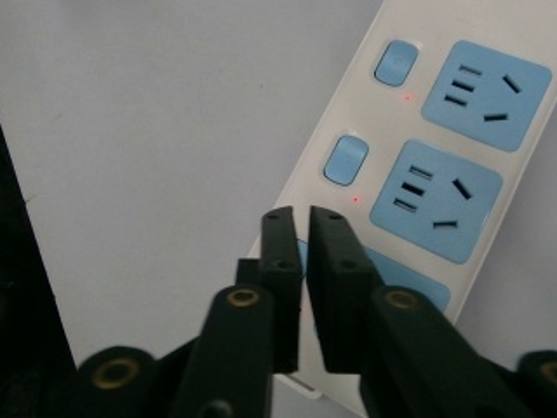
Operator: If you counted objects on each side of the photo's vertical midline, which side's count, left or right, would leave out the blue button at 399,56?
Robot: left
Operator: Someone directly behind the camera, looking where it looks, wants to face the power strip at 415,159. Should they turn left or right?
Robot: right
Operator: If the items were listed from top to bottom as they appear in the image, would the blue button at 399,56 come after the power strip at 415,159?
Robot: no
